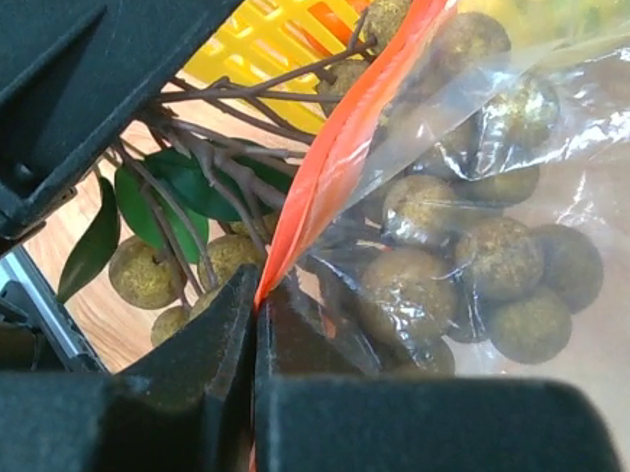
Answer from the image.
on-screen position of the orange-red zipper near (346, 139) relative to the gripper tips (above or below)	Above
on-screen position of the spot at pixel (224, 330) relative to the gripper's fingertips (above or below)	Below
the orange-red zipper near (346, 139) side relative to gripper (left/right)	Right
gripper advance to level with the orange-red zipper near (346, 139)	1.1 cm
